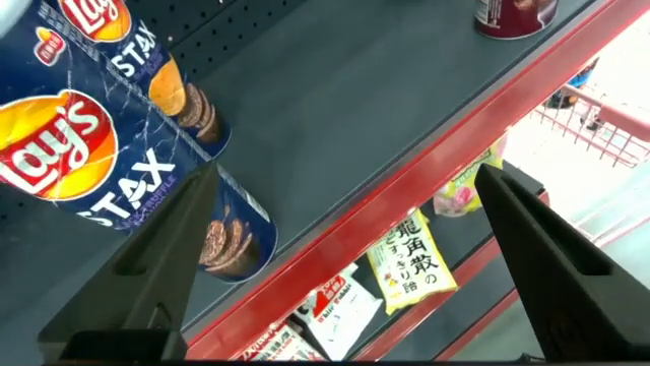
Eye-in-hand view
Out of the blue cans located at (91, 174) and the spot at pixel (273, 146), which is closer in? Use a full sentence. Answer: Between the blue cans located at (91, 174) and the spot at pixel (273, 146), the one closer to the camera is the blue cans located at (91, 174).
